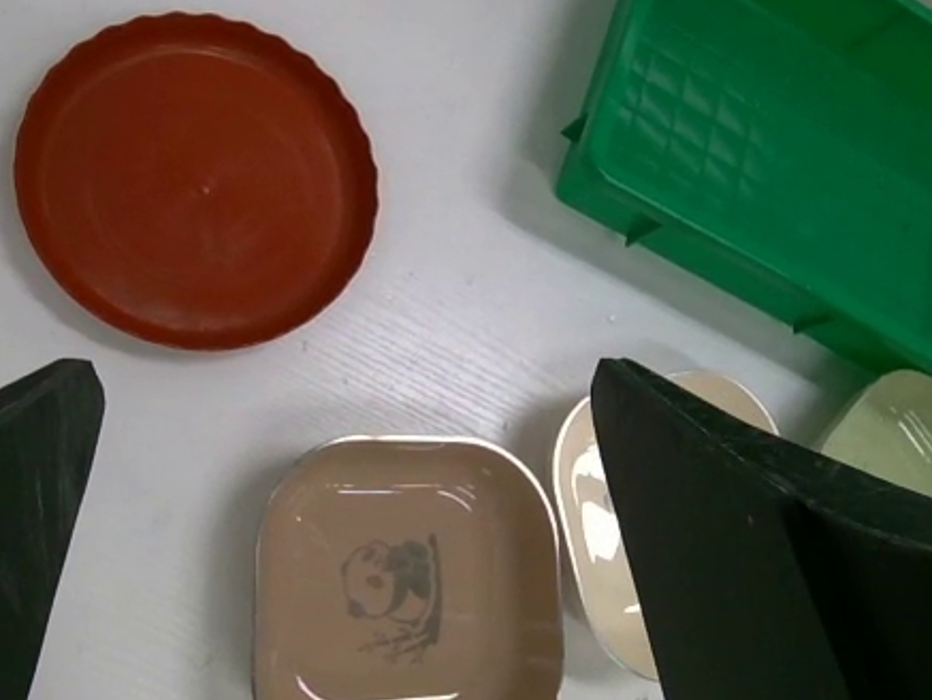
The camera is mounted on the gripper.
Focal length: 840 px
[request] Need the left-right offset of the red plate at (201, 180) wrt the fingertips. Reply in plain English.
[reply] The TCP must translate sideways to align with the red plate, by 3.1 inches left.
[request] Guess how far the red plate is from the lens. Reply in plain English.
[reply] Measured from the camera, the red plate is 16.2 inches away.
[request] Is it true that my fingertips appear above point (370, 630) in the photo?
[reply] Yes.
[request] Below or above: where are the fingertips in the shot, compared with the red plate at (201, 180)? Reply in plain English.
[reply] The fingertips appear below the red plate at (201, 180) in the shot.
